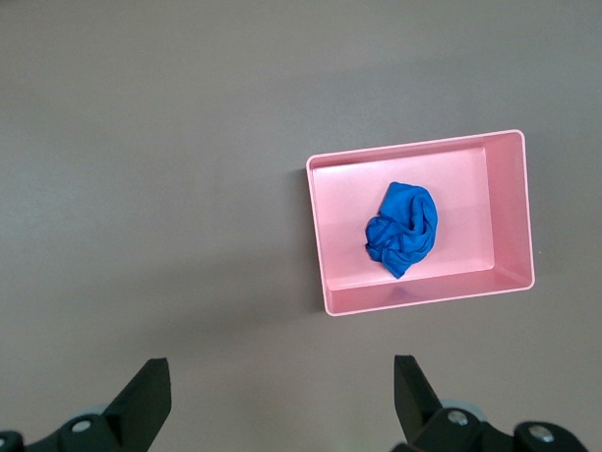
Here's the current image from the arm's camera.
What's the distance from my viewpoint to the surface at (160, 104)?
Around 640 millimetres
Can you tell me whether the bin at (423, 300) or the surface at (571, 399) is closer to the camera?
The bin at (423, 300)
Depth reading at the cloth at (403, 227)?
Around 618 millimetres
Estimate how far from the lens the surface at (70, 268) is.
Around 668 millimetres
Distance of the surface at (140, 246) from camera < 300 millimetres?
Nope
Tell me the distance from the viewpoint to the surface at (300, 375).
Around 688 millimetres
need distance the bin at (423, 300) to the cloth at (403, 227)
Around 119 millimetres
